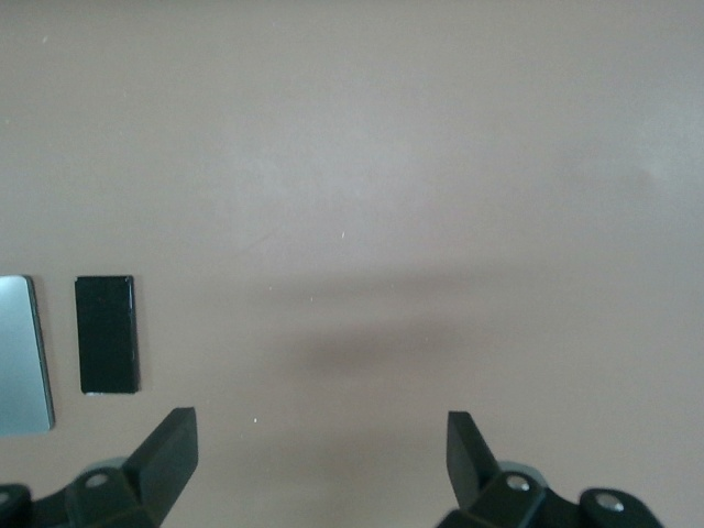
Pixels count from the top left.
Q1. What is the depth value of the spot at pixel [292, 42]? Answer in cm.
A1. 52.4 cm.

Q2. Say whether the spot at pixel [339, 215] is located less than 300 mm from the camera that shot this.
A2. no

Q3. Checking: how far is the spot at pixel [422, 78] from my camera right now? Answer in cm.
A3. Its depth is about 53.2 cm.

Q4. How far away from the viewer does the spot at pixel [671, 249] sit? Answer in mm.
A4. It's 563 mm away.

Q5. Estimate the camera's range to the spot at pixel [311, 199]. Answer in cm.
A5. That's 54.5 cm.

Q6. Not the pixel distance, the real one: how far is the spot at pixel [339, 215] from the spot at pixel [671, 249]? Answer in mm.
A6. Around 445 mm, point to point.

